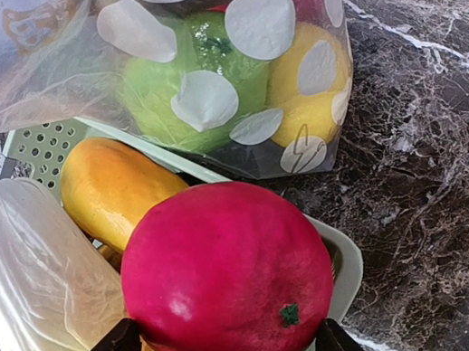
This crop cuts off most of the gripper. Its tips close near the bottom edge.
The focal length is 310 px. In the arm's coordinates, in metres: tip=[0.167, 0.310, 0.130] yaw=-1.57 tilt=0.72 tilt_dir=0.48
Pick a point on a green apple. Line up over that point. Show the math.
Green apple: pixel (202, 28)
Going straight down, the gripper lands at: (228, 336)
Gap right in the picture ≈ -0.002 m
Gap up in the picture ≈ 0.102 m
Picture right, in the arm's axes = (cos(yaw), sin(yaw)) = (cos(-1.57), sin(-1.57)) = (0.001, -1.000)
Picture up, in the arm's axes = (-sin(yaw), cos(yaw)) = (1.000, 0.001)
Move = gap right × picture right + gap up × picture up = -0.002 × (0.001, -1.000) + 0.102 × (1.000, 0.001) = (0.102, 0.002) m
Goal = tip + move = (0.167, 0.310) + (0.102, 0.002) = (0.269, 0.312) m
Distance to move = √(0.102² + 0.002²) = 0.102 m
Already lined up (within 0.02 m)? 0.102 ≥ 0.02, so no
